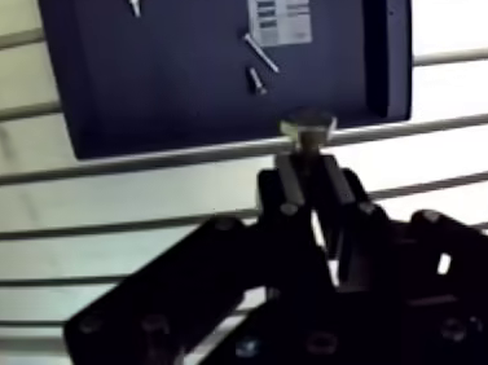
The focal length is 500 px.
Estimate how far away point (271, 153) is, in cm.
33.2
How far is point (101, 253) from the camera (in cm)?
36.7
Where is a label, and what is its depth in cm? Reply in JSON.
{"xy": [277, 5], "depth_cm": 28.6}
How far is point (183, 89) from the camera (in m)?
0.307
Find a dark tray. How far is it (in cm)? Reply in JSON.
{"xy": [175, 73], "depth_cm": 30.2}
